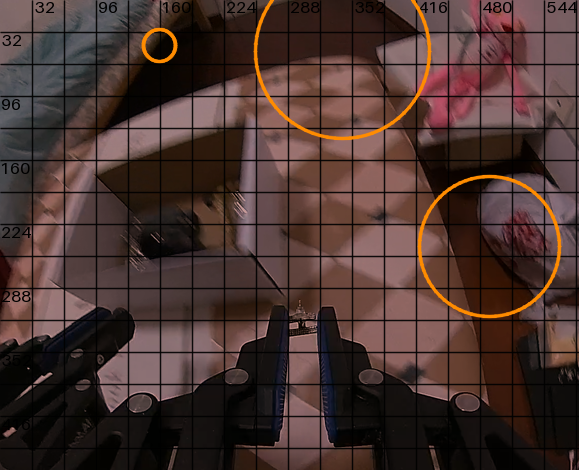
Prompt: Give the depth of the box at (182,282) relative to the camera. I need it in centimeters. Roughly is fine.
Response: Maybe 20cm.

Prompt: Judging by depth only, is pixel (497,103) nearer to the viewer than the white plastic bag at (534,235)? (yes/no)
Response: no

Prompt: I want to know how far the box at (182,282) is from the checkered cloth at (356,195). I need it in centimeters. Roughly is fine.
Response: Looks like 15cm.

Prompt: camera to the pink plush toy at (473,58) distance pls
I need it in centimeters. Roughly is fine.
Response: Somewhere near 57cm.

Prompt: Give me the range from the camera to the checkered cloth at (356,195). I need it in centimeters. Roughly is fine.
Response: Roughly 25cm from the viewpoint.

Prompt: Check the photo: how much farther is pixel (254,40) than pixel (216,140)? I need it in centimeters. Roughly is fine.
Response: Pixel (254,40) is farther by 130cm.

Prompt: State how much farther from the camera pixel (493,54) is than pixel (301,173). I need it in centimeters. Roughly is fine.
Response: Roughly 26cm farther from the camera.

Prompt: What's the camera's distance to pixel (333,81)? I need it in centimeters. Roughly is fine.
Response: The depth is 35cm.

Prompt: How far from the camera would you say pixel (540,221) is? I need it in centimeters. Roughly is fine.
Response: 43cm, roughly.

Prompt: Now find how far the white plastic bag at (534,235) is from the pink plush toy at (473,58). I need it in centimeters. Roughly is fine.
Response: Looks like 46cm.

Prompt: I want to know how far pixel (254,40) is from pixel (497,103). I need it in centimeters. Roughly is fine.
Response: My estimate is 143cm.

